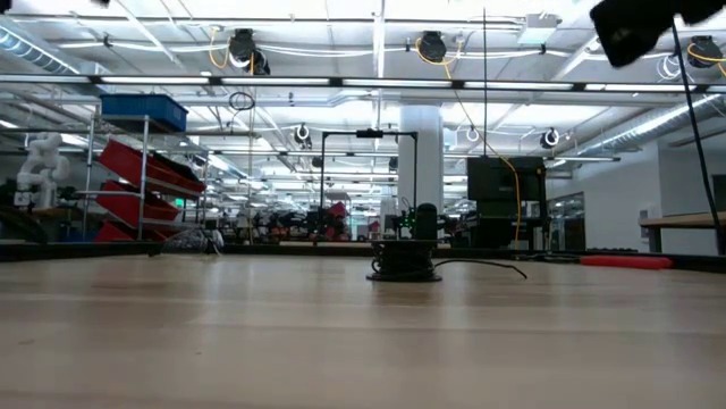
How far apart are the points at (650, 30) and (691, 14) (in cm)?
3.8
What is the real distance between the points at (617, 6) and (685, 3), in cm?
4.9
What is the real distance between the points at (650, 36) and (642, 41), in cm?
4.5
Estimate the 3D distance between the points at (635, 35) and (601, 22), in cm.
3.8
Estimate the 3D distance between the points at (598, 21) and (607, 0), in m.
0.115
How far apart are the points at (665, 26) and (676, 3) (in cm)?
3.3
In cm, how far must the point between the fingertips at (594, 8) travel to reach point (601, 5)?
0.5
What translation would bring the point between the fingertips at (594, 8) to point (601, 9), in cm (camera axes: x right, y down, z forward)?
0.3, 0.3, -0.5
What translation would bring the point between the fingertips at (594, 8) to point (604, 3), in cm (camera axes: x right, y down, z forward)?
0.4, -0.1, -0.5
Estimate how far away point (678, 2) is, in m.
0.293
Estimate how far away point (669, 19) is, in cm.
31.7
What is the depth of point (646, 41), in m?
0.374
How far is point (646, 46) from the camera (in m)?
0.365
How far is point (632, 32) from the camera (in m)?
0.384
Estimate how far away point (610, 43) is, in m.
0.398
